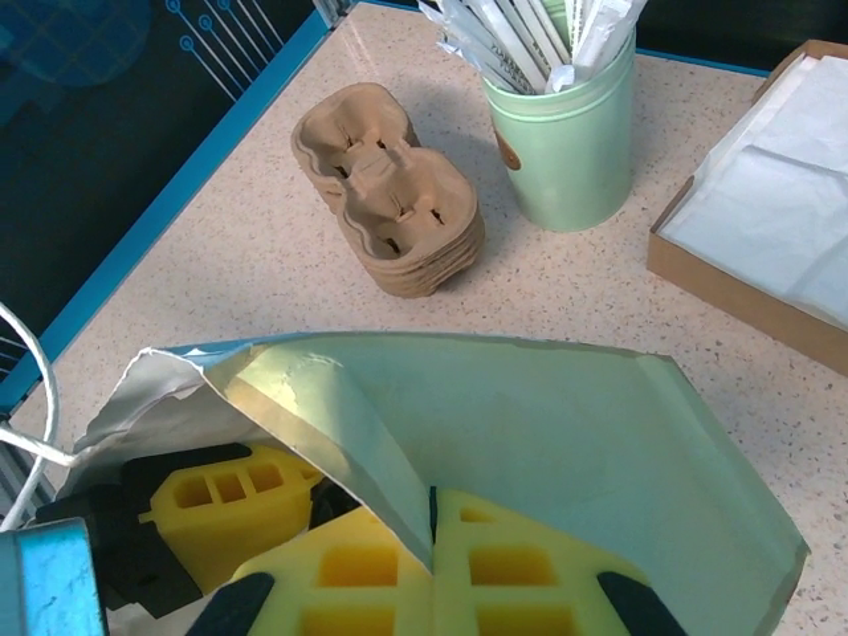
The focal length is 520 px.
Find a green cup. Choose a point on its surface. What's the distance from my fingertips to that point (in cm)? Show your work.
Where the fingertips would meet: pixel (433, 516), depth ≈ 9.3 cm
Green cup: pixel (563, 142), depth ≈ 36.5 cm
Ahead = object depth - fingertip depth = 36.5 - 9.3 = 27.2 cm
Right of the fingertips ≈ 9.6 cm
Down from the fingertips ≈ -16.2 cm
Total distance = √(ahead² + right² + down²) = √(27.2² + 9.6² + (-16.2)²) = 33.1 cm
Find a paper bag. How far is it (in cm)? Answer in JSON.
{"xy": [592, 440], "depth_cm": 14.3}
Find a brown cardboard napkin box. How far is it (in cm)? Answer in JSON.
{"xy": [790, 325], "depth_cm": 34.6}
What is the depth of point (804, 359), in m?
0.361
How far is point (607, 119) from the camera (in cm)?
35.8
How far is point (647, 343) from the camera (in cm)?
40.1
